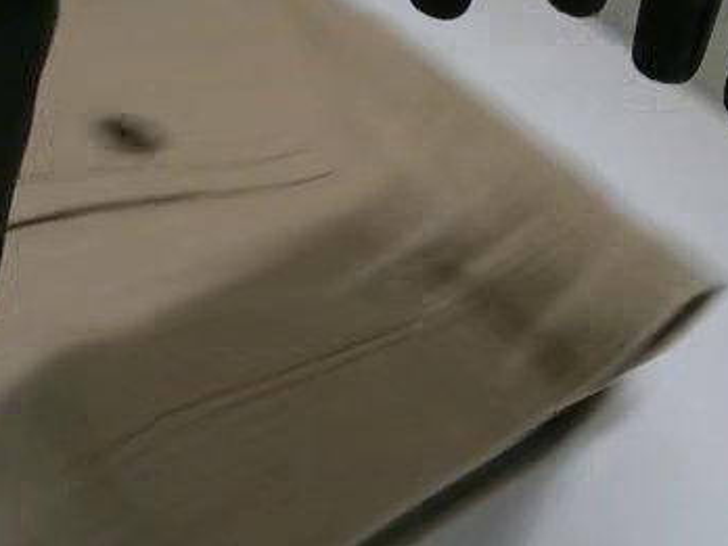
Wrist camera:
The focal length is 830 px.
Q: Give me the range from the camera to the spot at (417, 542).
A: Approx. 7.9 inches
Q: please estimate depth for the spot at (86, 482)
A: Approx. 7.0 inches
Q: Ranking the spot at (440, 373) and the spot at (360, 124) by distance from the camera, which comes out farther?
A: The spot at (360, 124)
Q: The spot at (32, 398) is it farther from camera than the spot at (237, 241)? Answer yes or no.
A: No
